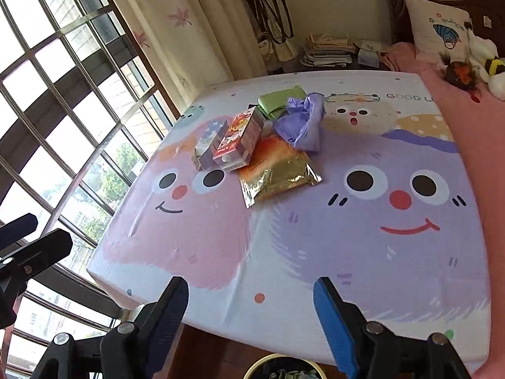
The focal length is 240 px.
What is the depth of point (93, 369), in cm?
5.9
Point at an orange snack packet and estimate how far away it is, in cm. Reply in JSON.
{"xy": [278, 168], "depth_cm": 35.9}
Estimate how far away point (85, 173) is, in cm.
56.2
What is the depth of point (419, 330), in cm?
19.0
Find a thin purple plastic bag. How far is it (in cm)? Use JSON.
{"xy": [300, 132], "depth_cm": 36.7}
